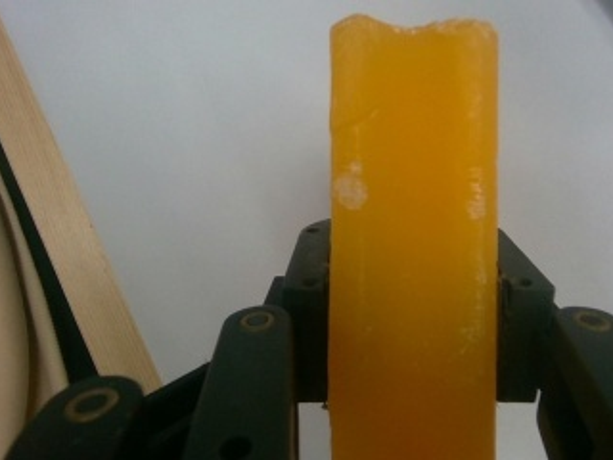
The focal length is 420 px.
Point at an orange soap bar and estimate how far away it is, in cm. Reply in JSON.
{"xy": [412, 104], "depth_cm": 7.4}
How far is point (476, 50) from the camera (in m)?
0.074
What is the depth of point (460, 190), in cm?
7.4
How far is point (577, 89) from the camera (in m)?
0.183
